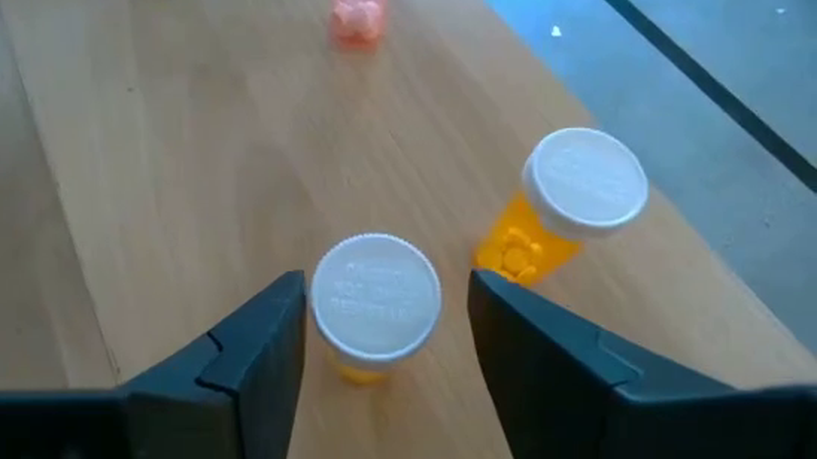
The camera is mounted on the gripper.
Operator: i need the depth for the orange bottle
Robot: Roughly 9.6cm from the viewpoint.
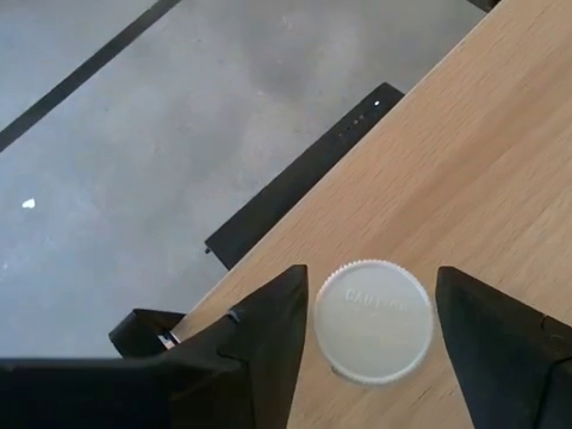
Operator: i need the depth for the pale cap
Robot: Roughly 8.1cm from the viewpoint.
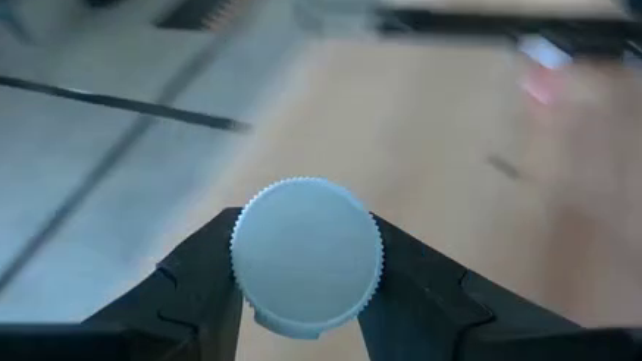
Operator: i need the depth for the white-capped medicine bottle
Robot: Roughly 8.0cm from the viewpoint.
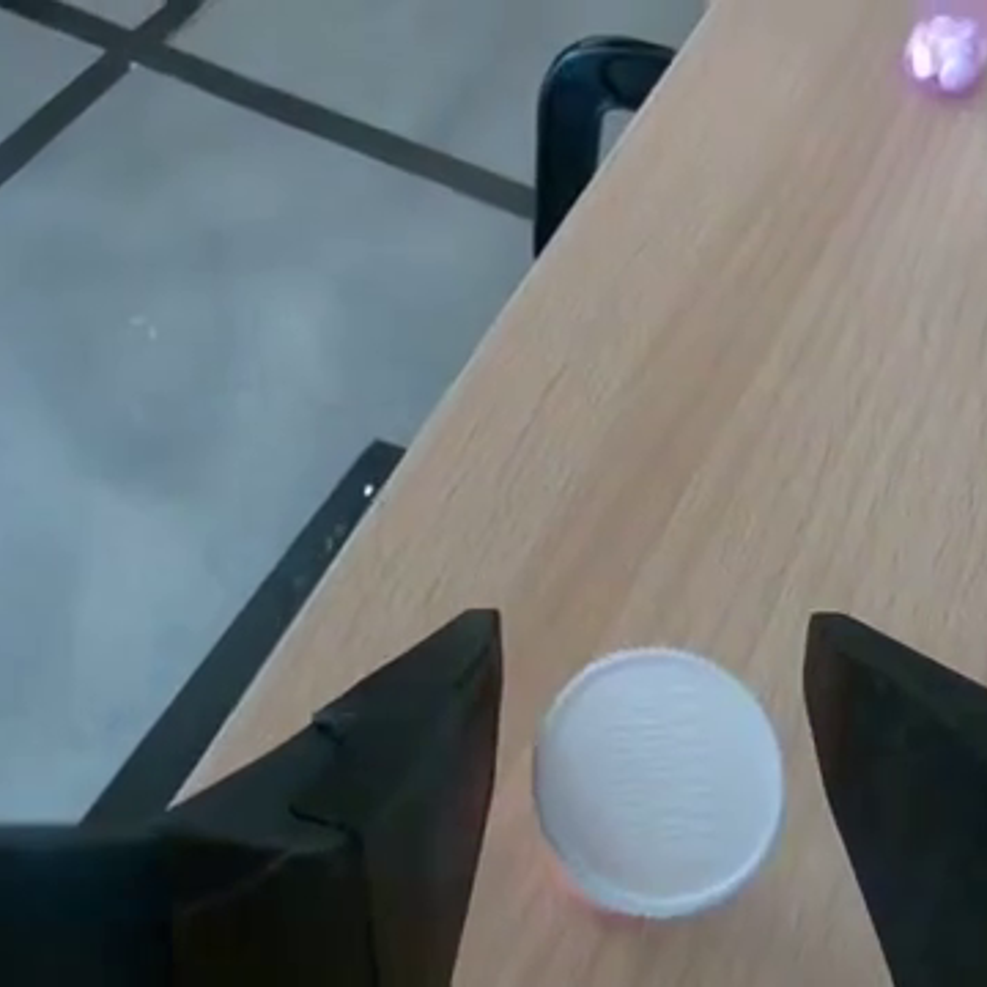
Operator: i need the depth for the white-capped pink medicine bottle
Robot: Roughly 8.8cm from the viewpoint.
